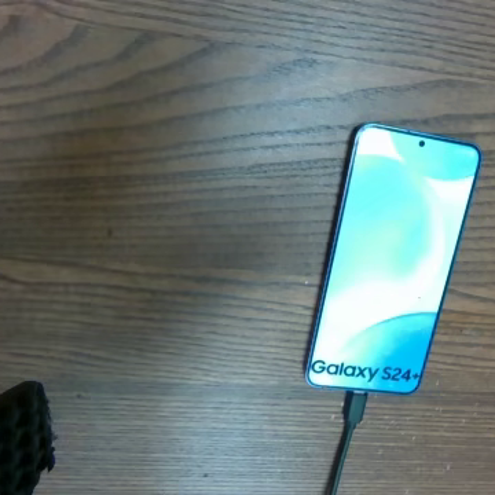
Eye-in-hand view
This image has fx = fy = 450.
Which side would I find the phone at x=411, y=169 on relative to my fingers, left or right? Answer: right
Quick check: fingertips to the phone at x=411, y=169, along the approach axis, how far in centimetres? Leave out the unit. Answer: 17.0
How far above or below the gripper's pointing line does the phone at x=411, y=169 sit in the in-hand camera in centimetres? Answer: up: 0.3
